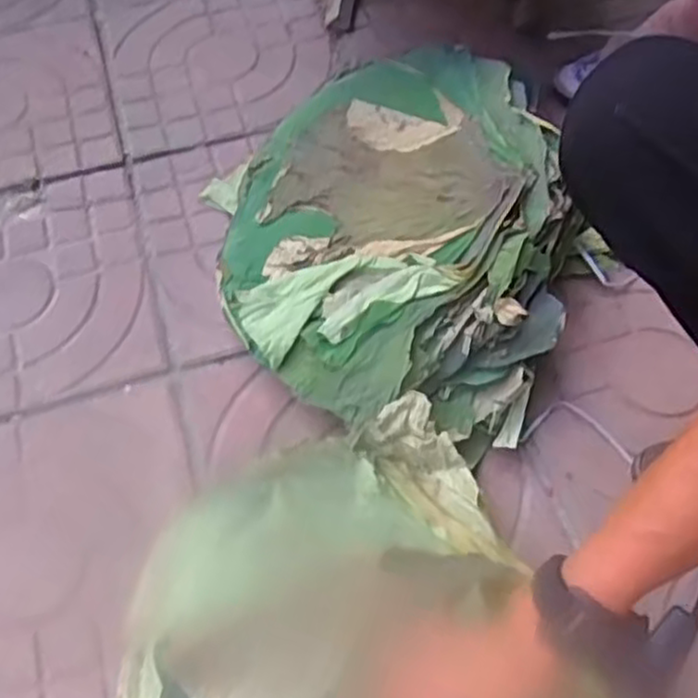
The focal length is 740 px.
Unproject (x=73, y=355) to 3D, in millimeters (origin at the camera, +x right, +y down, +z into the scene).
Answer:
(-284, 6, 763)

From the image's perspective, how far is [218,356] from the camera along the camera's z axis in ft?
2.487

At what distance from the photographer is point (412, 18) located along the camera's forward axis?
1.015 metres

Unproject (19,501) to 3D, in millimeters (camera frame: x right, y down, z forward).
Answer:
(-307, 142, 690)

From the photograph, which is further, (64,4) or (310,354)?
(64,4)

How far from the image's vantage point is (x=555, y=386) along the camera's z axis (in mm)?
721

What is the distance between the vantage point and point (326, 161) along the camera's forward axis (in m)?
0.797

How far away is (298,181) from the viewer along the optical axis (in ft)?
2.584

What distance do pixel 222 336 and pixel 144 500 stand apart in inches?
7.20

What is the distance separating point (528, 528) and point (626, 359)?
0.673 ft

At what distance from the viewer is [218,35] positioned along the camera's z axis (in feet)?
3.284

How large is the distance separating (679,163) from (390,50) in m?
0.680

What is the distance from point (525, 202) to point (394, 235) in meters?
0.131

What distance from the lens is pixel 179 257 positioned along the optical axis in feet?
2.700

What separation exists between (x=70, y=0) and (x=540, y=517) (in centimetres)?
92.9

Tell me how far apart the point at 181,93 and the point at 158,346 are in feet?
1.241

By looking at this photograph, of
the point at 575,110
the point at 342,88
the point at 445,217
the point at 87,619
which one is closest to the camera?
the point at 575,110

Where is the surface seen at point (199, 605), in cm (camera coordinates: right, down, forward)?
(-11.7, 20.2, 58.0)

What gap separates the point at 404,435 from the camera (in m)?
0.639

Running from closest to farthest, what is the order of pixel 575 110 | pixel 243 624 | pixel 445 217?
pixel 575 110, pixel 243 624, pixel 445 217

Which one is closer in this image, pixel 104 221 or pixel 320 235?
pixel 320 235

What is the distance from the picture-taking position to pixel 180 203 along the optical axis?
33.88 inches
